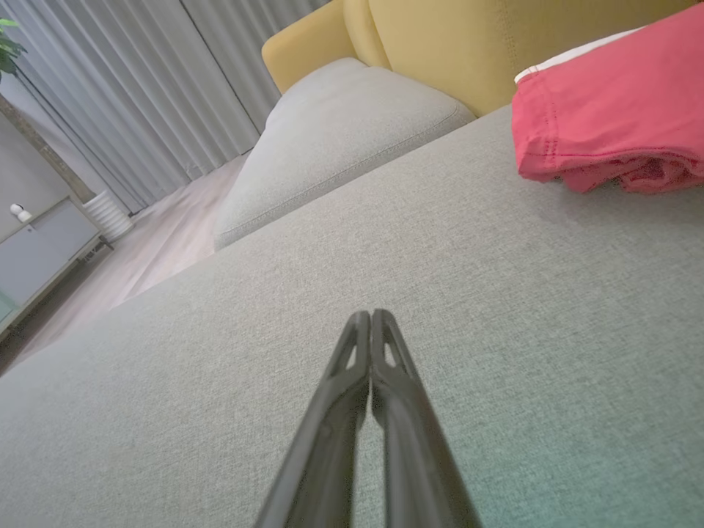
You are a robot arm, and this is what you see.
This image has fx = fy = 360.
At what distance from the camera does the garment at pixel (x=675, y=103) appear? 171 mm
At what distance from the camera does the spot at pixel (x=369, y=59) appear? 1749 mm
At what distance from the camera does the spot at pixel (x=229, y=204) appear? 777 mm
